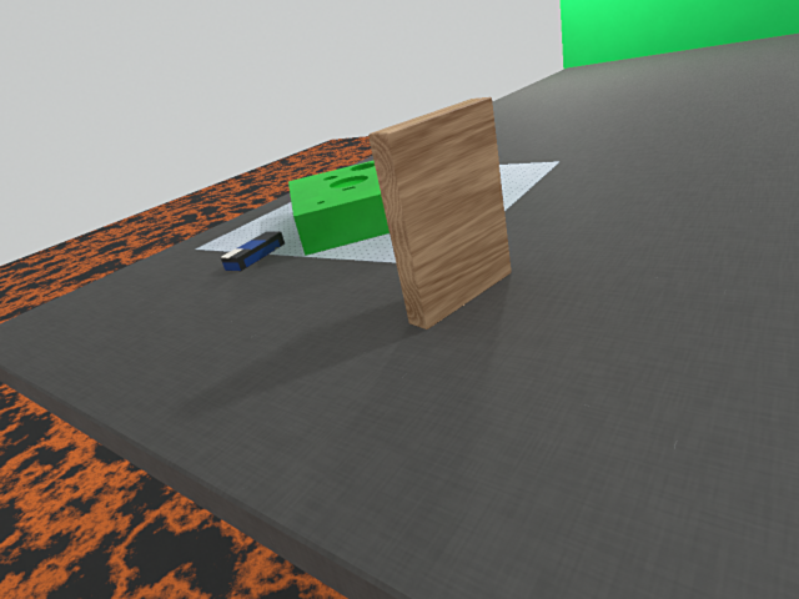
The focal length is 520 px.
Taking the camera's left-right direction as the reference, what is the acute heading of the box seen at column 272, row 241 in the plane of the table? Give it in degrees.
61 deg.
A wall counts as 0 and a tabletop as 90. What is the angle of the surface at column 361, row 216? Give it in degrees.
0 deg.
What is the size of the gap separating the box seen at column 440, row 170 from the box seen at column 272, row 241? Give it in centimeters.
27 cm.
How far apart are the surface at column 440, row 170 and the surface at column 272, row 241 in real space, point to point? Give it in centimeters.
32 cm.
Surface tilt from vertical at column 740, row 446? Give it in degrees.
90 deg.
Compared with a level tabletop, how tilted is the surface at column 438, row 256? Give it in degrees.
90 deg.
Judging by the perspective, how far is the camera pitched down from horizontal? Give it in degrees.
26 deg.
